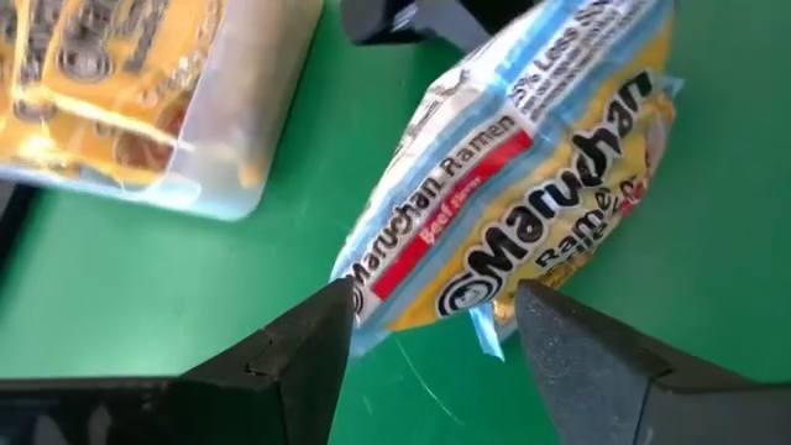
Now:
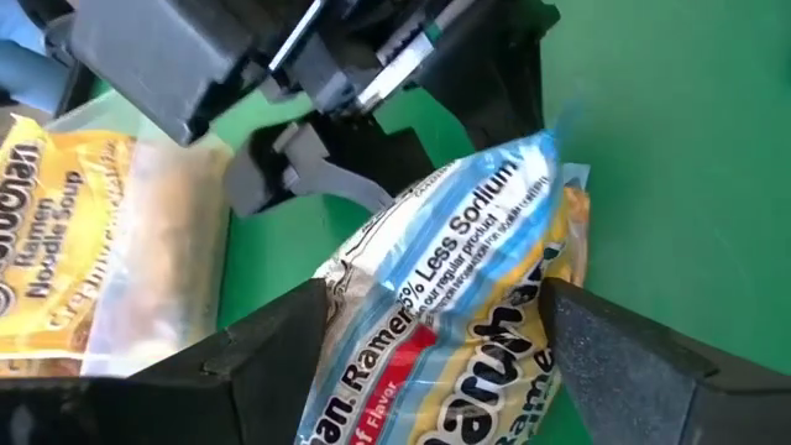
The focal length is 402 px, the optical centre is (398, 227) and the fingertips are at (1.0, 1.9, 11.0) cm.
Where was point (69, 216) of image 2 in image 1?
[166, 6]
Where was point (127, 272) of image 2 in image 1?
[217, 73]
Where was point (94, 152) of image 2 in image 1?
out of view
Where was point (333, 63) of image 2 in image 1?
out of view
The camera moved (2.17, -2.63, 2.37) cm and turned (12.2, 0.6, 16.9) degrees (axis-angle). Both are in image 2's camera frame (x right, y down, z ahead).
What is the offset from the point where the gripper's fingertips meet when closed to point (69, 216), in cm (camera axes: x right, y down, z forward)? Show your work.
In image 1: (166, 6)
Lens distortion: small
Corrected for the turn = (166, 6) rotated by (-12.2, -0.6, -16.9) degrees = (138, 175)
Parallax in x = 138 - 69 = 69 px
Pixels from centre = 138 - 398 = -260 px
Depth = (focal length × move right - pixels from centre × move ahead) / parallax = (402 × 2.17 - (-260) × 2.37) / 69 = (872.34 - (-616.2)) / 69 = 1488.54 / 69 = 21.6 cm
Right of the camera ≈ -18.0 cm
Down from the camera ≈ -0.6 cm
From the fingertips = (right, down, depth) - fingertips = (-18.0, -0.6, 21.6) - (1.0, 1.9, 11.0) = (-19.0, -2.5, 10.6) cm
Between the fingers? no
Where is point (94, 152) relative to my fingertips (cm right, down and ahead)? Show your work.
In image 1: out of view, so can't triangulate
Estimated depth ≈ 22.6 cm
Right of the camera ≈ -17.4 cm
Down from the camera ≈ -4.3 cm
From the fingertips = (right, down, depth) - fingertips = (-17.4, -4.3, 22.6) - (1.0, 1.9, 11.0) = (-18.4, -6.2, 11.6) cm
Between the fingers? no
